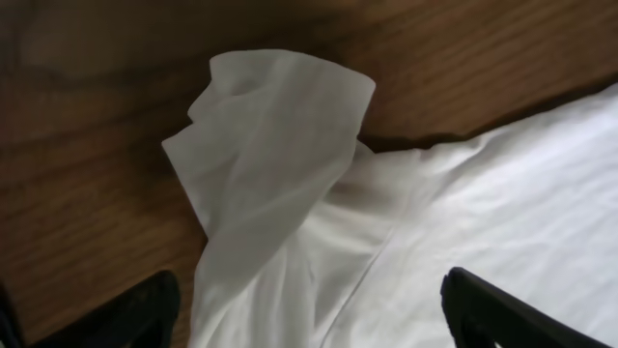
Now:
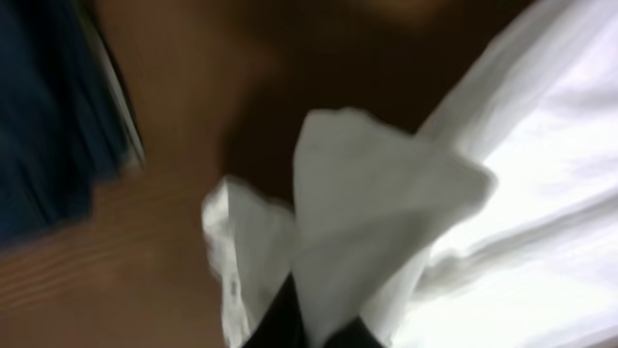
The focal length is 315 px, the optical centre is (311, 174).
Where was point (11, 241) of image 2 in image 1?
out of view
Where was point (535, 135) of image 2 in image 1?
out of view
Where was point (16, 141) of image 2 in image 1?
out of view
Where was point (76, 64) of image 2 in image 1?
out of view
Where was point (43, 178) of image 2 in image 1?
out of view
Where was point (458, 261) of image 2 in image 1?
out of view
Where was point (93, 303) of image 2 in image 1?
out of view
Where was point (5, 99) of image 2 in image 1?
out of view
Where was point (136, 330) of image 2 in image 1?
out of view
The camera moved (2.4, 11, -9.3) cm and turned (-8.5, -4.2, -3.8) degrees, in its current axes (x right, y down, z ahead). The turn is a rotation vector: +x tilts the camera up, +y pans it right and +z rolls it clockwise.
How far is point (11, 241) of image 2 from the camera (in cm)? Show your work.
In image 1: out of view, so can't triangulate
Estimated depth ≈ 23.6 cm
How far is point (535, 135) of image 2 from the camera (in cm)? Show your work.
In image 1: out of view, so can't triangulate
Estimated depth ≈ 24.6 cm
